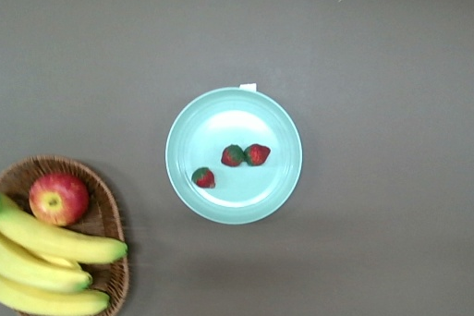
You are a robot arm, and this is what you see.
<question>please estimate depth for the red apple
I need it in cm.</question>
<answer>About 48.5 cm</answer>
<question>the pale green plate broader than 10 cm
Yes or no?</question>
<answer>Yes</answer>
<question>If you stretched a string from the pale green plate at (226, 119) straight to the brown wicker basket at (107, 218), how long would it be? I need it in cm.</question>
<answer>About 23.3 cm</answer>
